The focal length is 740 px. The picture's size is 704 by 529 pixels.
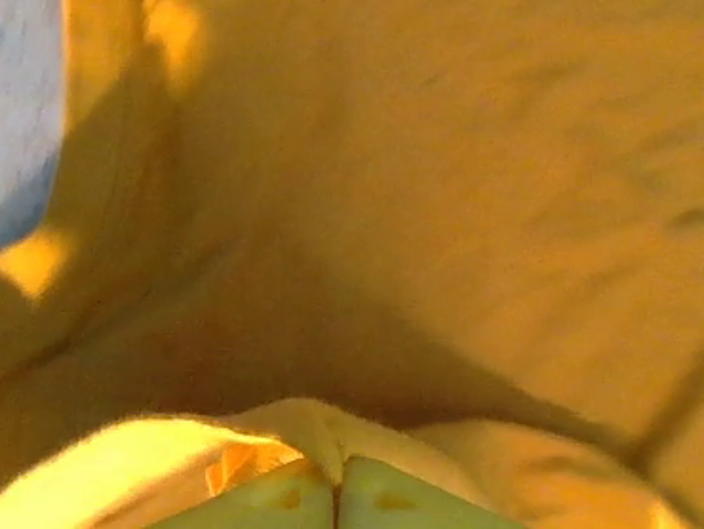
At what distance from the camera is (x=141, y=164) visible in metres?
0.256

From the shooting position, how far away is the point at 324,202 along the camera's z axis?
0.277 metres

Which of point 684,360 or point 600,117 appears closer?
point 600,117

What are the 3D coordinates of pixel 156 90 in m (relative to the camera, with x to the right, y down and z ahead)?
(-0.069, -0.061, 0.256)

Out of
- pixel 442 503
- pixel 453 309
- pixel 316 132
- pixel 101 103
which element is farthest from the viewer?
pixel 453 309

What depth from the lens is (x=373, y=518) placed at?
0.247ft

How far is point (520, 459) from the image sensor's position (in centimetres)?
30.1

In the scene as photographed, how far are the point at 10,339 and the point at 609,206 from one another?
0.791ft

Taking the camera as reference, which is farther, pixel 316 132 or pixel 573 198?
pixel 573 198

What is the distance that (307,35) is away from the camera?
0.269 meters

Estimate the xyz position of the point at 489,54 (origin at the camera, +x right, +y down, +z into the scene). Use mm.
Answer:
(55, -84, 293)

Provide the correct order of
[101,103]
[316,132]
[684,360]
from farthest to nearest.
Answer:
1. [684,360]
2. [316,132]
3. [101,103]

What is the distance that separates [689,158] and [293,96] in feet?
0.589

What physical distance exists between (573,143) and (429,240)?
7.5cm

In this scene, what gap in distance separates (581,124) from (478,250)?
6.9 centimetres

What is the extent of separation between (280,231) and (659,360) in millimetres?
184

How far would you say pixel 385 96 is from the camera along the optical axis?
0.922 feet

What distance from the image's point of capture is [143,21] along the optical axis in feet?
0.827

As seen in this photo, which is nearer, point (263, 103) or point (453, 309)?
point (263, 103)

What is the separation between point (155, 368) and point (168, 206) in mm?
58

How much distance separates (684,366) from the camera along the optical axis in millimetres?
342

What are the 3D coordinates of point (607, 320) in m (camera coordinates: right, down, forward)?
(0.110, 0.024, 0.325)

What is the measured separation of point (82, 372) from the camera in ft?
0.832
